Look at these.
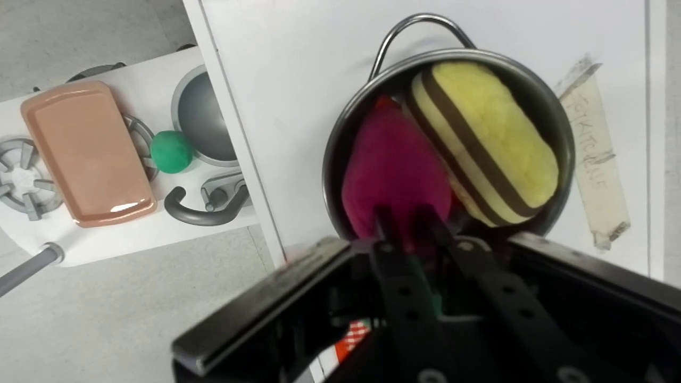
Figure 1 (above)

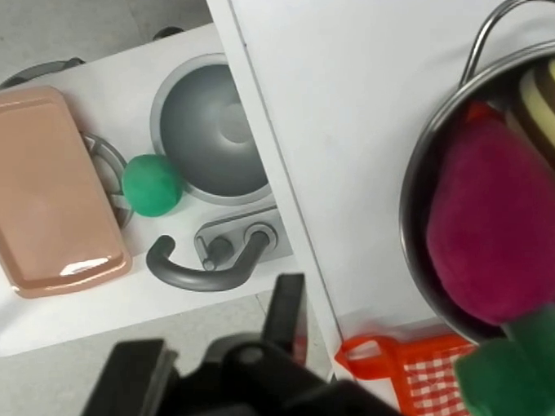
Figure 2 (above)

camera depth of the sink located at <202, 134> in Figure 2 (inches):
27.7
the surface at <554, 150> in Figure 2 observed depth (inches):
7.7
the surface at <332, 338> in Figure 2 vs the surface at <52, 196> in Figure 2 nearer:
surface at <332, 338> in Figure 2
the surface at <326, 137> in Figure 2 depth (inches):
10.5
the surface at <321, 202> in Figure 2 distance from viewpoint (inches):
10.8
